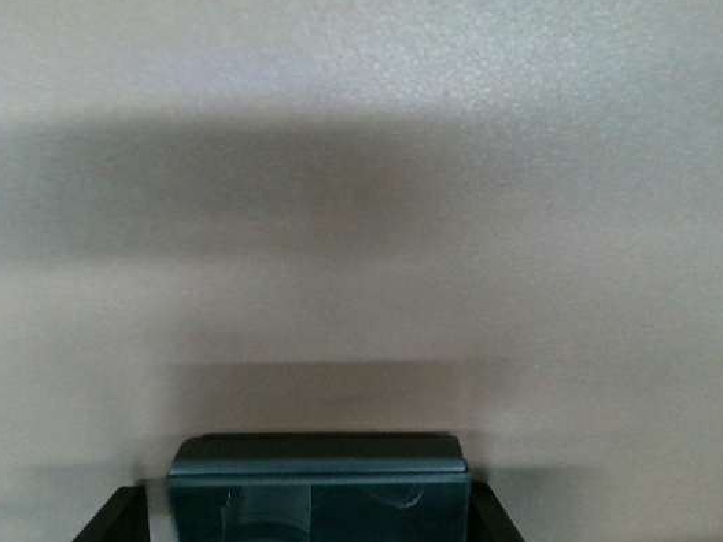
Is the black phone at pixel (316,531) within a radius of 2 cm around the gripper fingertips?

No.

